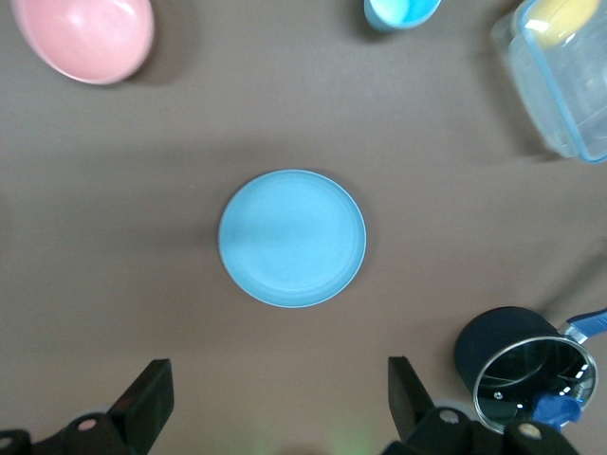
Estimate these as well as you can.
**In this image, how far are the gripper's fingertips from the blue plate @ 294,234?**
around 35.9 cm

